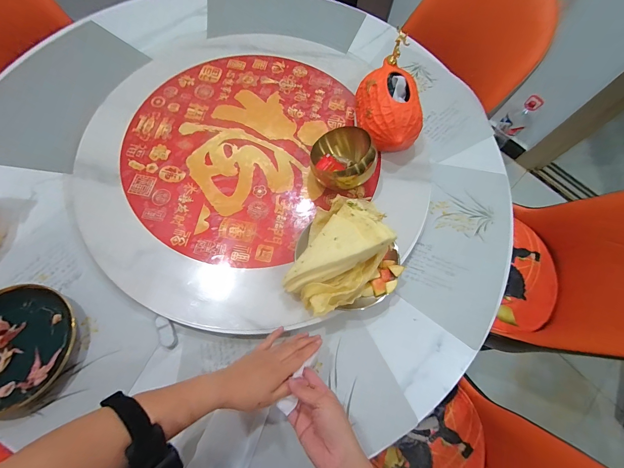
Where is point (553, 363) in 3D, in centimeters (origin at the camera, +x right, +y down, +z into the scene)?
(105.3, 56.3, 125.5)

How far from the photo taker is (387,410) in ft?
1.669

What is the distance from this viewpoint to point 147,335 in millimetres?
513

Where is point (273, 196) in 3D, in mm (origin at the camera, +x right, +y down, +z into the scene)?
(-83, -79, 615)

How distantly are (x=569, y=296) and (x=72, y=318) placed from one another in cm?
125.8

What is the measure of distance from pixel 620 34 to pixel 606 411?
1.641 metres

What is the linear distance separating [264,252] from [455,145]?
567mm

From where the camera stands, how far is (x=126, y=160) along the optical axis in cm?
61.7

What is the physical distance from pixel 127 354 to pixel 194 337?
11.4 centimetres

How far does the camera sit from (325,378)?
1.700ft

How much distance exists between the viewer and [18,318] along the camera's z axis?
1.676ft

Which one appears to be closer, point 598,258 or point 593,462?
point 593,462

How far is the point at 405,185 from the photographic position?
0.662 meters

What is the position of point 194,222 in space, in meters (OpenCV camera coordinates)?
(-0.235, -0.024, 0.579)

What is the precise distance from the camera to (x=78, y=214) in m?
0.580

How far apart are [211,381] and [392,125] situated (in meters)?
0.557

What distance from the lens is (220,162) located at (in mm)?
634

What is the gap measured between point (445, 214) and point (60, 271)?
81.0 centimetres

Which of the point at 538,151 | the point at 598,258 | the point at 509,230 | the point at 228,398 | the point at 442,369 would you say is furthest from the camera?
the point at 538,151

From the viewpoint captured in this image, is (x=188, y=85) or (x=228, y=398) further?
(x=188, y=85)

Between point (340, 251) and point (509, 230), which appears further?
point (509, 230)

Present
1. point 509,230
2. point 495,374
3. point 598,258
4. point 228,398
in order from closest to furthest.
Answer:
point 228,398, point 509,230, point 598,258, point 495,374

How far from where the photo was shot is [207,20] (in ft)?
2.785
